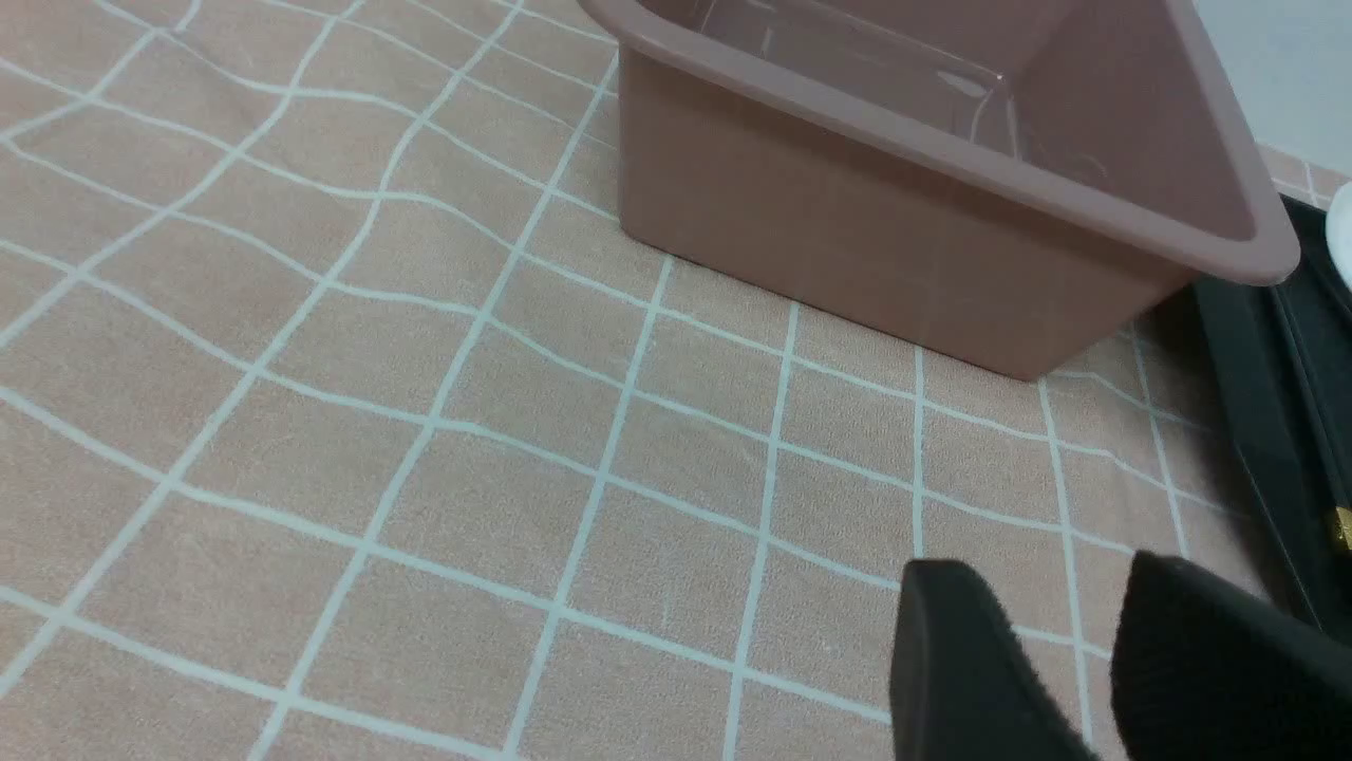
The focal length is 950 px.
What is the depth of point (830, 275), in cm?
32.1
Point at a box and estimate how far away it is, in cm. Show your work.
Pixel: (845, 243)
Endpoints: (618, 190), (1275, 190)
Size in the image = 1275 - 618 = 657 px
Actual size ≈ 21.1 cm
Depth = focal length · actual size / size in the image = 950 · 21.1 / 657 = 30.5 cm
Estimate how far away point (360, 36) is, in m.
0.355
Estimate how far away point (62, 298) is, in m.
0.248
